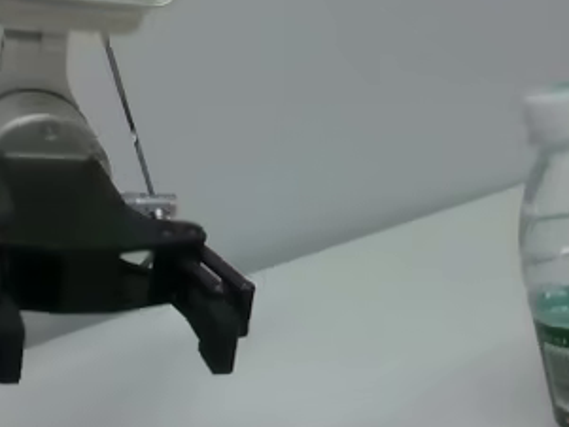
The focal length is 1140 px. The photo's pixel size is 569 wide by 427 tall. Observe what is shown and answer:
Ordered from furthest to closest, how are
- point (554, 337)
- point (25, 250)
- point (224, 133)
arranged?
point (224, 133) → point (554, 337) → point (25, 250)

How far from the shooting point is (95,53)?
0.884 m

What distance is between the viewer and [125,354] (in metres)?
0.818

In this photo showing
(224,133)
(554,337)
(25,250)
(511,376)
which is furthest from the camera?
(224,133)

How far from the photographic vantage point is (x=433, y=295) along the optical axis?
783mm

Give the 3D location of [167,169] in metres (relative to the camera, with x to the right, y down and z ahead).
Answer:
(-0.094, -0.036, 0.916)

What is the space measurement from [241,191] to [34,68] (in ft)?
1.429

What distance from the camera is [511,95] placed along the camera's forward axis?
37.96 inches

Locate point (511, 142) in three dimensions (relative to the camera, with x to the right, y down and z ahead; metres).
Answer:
(0.193, -0.060, 0.975)

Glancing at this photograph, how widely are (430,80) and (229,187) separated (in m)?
0.188

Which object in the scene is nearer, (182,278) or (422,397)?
(182,278)

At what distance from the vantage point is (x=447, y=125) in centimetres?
95.8

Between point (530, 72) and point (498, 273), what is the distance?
0.776 ft

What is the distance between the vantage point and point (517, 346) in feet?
2.214

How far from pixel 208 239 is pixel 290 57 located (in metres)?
0.163

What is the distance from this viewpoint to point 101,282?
1.425ft

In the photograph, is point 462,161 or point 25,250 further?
point 462,161

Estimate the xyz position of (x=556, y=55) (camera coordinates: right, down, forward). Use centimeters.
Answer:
(22.8, -13.3, 96.4)

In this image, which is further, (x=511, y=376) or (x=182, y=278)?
(x=511, y=376)

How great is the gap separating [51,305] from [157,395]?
312mm

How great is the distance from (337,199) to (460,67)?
0.149 metres

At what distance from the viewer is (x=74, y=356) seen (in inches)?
33.24

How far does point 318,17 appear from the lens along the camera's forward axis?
912 mm
